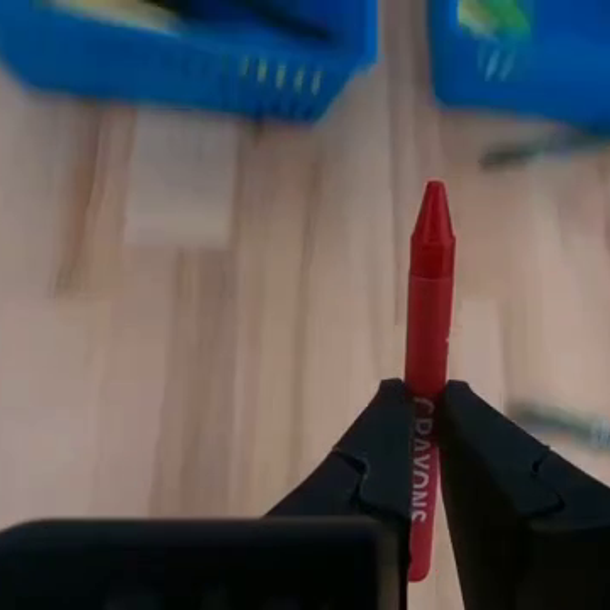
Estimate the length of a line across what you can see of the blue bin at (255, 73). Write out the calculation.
Actual size ≈ 13.9 cm
Edges: (2, 61), (371, 61)
Size in the image = 371 - 2 = 369 px
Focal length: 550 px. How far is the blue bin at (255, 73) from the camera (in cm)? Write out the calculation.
Depth = focal length · actual size / size in the image = 550 · 13.9 / 369 = 20.7 cm
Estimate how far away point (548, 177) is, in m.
0.278
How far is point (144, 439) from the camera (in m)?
0.198
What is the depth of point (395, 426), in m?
0.083
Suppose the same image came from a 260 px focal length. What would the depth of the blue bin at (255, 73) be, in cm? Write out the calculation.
Depth = focal length · actual size / size in the image = 260 · 13.9 / 369 = 9.8 cm
